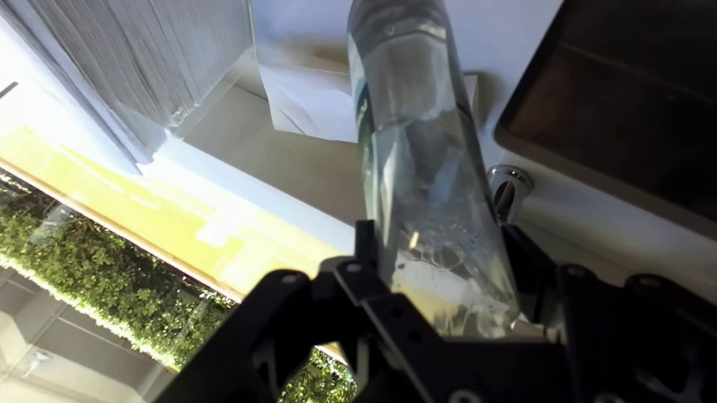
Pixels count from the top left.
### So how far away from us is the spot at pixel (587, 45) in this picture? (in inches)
17.4 in

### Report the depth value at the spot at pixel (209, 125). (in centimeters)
49.9 cm

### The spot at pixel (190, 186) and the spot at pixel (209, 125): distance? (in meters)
0.160 m

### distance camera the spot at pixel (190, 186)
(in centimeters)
62.2 cm

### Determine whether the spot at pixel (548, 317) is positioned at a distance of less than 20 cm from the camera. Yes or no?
yes

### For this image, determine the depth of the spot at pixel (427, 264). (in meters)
0.149 m

